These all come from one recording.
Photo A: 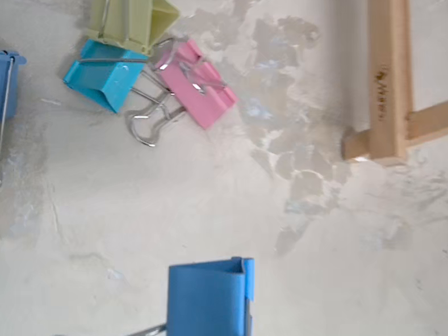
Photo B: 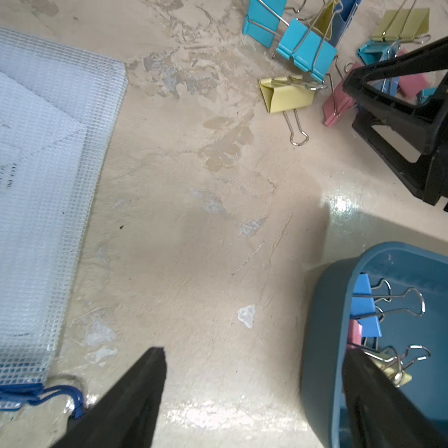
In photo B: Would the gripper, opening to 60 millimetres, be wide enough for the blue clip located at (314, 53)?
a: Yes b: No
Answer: a: Yes
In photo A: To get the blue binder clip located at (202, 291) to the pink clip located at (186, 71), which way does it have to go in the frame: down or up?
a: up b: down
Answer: a: up
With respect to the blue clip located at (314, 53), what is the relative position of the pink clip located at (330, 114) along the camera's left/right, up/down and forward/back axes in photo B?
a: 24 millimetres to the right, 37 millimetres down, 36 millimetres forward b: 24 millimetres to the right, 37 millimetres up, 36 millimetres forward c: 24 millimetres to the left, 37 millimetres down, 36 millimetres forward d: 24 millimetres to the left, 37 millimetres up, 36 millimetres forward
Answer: a: 24 millimetres to the right, 37 millimetres down, 36 millimetres forward
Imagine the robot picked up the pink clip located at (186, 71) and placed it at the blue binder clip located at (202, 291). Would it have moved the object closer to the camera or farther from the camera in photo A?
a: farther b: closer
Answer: b: closer
